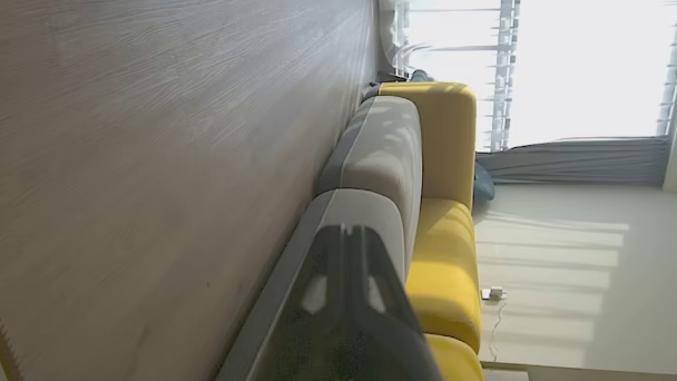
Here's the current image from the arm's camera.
Question: I'm trying to figure out if point (626, 93) or point (114, 332) is closer to the camera. Which? Answer in a sentence.
Answer: Between point (626, 93) and point (114, 332), the one that comes first in depth is point (114, 332).

Question: Point (109, 142) is how far from the camera? Answer in a sentence.
Answer: Measured from the camera, point (109, 142) is 0.84 m away.

Question: What depth does the camera see point (423, 231) at? Answer in a sentence.
Answer: In this image, the depth of point (423, 231) is roughly 2.79 m.

Question: What's the range from the camera to point (263, 115)? Answer in a sentence.
Answer: The depth of point (263, 115) is 1.52 m.

Question: Out of point (653, 137) and point (117, 241), which one is the farther away? Answer in a sentence.
Answer: Of point (653, 137) and point (117, 241), the one with the larger depth is point (653, 137).

Question: Please determine how far apart point (653, 137) and point (109, 142) are. Answer in a sentence.
Answer: Measured point to point, point (653, 137) and point (109, 142) are 4.21 m apart.

